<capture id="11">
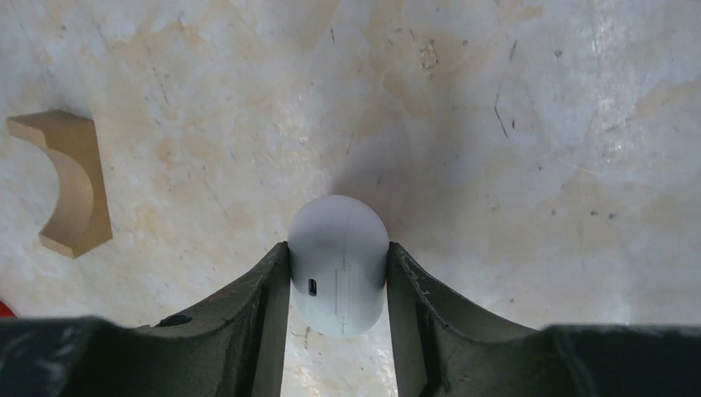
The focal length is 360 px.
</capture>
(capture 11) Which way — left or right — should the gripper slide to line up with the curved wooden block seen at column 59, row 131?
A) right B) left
B) left
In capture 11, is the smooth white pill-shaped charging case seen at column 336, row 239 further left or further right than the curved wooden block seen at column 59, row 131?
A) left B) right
B) right
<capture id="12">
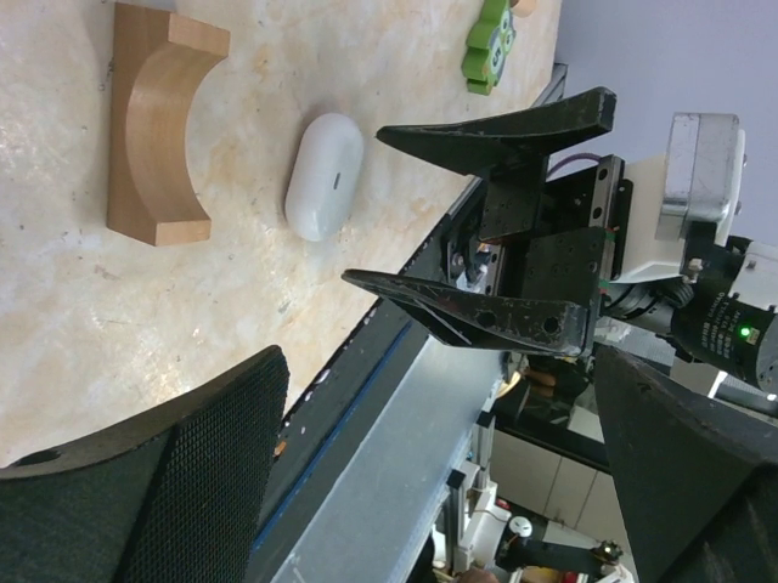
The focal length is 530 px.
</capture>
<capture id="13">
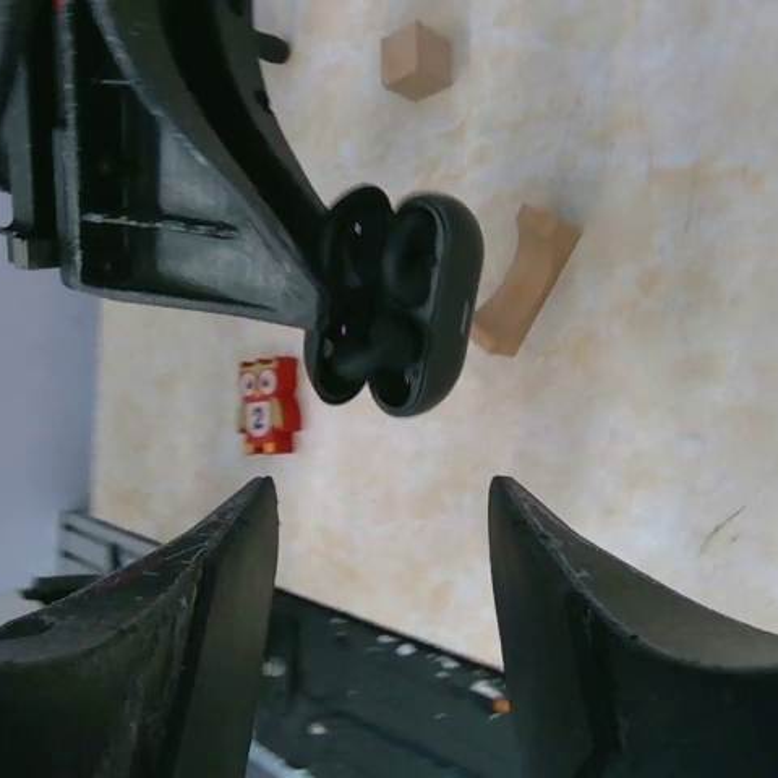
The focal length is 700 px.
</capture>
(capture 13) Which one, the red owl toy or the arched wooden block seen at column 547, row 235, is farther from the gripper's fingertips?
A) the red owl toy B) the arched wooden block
A) the red owl toy
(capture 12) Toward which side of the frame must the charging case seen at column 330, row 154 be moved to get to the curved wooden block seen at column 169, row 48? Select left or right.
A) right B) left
B) left
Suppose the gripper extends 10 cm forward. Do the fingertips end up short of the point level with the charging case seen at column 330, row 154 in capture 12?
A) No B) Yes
B) Yes
